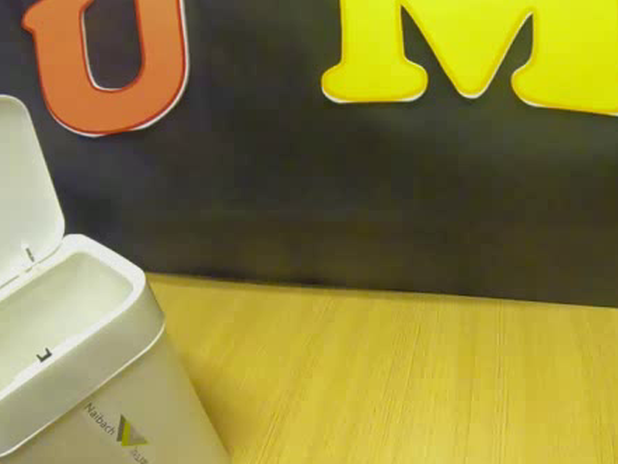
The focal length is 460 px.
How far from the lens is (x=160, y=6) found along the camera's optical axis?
1.660 feet

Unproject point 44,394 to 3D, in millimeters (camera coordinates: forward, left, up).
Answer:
(233, 173, -107)

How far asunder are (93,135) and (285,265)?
1.303 feet

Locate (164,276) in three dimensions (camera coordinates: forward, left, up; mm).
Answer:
(842, 283, -91)

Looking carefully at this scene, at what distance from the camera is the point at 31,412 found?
226 millimetres

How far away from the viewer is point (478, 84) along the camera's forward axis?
0.45m

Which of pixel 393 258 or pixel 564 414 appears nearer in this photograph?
pixel 564 414

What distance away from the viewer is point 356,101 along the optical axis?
1.672 feet

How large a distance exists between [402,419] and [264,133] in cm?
43.6

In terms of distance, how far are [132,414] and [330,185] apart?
401 millimetres

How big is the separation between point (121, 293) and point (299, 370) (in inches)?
11.58

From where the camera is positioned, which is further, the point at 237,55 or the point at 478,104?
the point at 237,55

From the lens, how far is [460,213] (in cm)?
55.8

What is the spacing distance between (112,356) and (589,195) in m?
0.54

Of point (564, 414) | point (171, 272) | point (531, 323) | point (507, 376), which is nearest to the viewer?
point (564, 414)

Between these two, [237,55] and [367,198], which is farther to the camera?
[367,198]

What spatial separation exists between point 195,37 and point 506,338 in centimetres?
62.0

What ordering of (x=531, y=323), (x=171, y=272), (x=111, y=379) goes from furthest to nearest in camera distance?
(x=171, y=272), (x=531, y=323), (x=111, y=379)

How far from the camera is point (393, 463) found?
0.41 m

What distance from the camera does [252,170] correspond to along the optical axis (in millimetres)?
609

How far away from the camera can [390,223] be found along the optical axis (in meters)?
0.60

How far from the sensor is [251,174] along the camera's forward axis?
614 millimetres

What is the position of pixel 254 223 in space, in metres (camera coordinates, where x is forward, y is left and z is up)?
(0.672, 0.082, 0.016)
